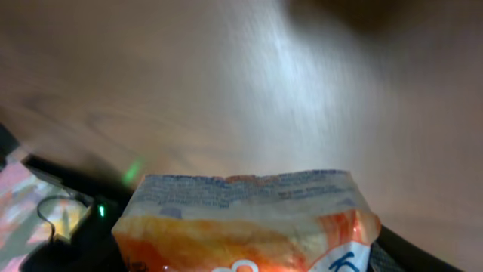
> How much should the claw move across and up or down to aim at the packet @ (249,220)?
Needs 0.1 in right and 1.1 in up to point at the packet @ (249,220).
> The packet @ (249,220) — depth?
The depth is 2.4 in.
